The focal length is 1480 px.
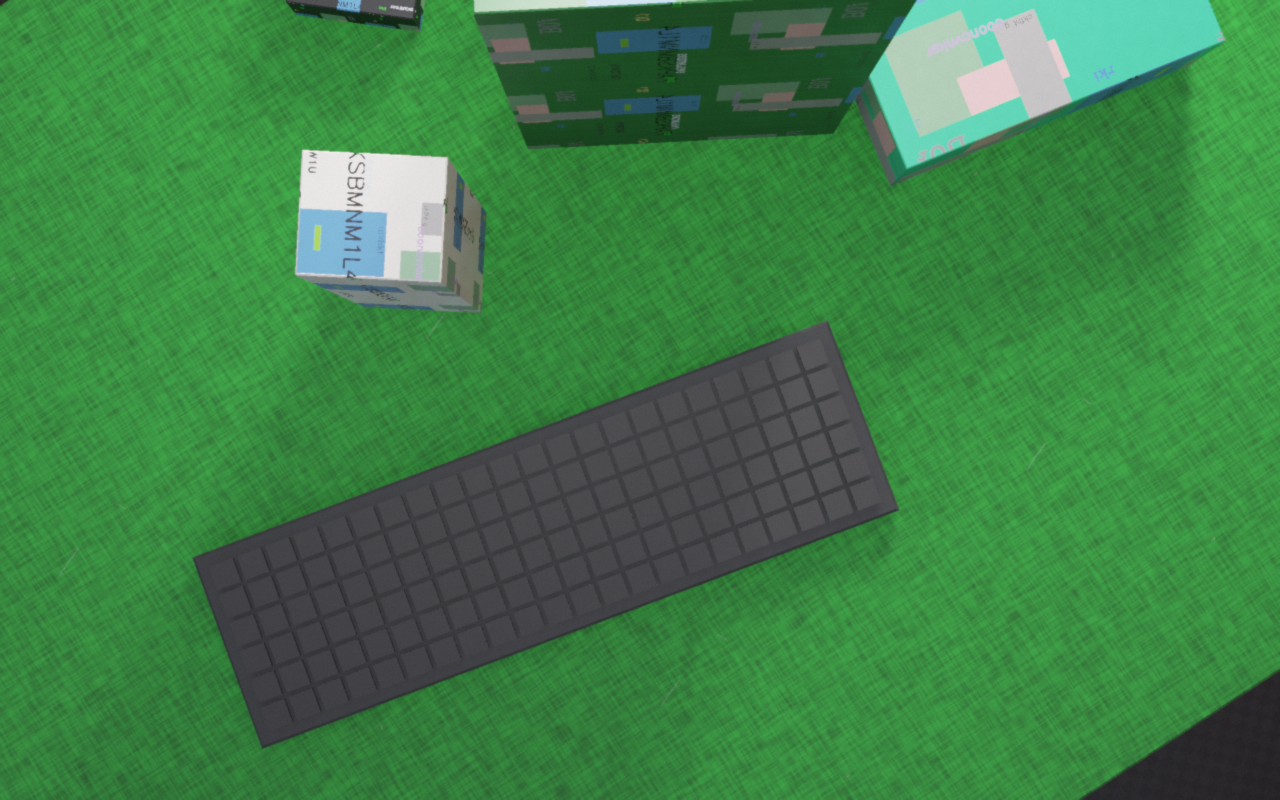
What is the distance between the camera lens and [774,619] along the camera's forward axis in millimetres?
959

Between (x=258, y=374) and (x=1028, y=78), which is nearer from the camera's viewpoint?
(x=1028, y=78)

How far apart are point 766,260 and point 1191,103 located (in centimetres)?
29.5

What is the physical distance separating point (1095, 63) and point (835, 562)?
1.147 feet

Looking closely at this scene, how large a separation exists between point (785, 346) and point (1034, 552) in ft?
0.688

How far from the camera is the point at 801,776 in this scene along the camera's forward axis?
0.957 m

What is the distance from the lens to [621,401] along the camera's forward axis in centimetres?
94.9

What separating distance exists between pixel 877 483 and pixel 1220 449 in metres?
0.226

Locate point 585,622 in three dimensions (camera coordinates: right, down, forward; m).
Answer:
(-0.035, 0.142, 0.945)

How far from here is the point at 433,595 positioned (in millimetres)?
943

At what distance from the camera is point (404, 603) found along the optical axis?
37.13 inches

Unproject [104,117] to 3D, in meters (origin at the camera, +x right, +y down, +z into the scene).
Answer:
(-0.349, -0.184, 0.968)

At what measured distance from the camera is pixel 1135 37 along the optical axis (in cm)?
90.6

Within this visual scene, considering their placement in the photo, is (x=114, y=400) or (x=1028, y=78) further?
(x=114, y=400)

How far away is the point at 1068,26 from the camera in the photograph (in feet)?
2.973

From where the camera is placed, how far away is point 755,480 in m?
0.944

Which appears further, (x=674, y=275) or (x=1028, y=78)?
(x=674, y=275)
